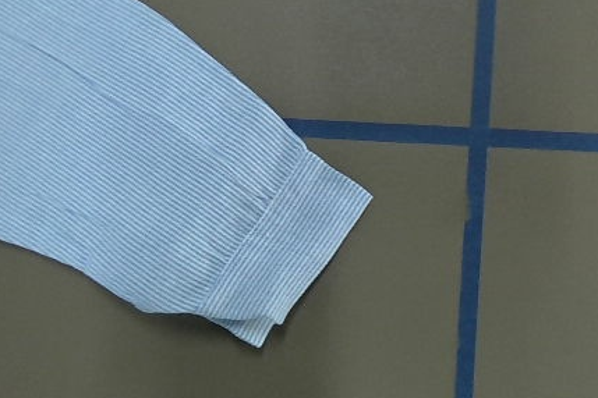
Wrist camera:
The physical width of the cuff at <318, 205> comes out to 4 centimetres.
In this image, the depth of the cuff at <318, 205> is roughly 35 centimetres.
Physically, the cuff at <318, 205> is about 10 centimetres in length.
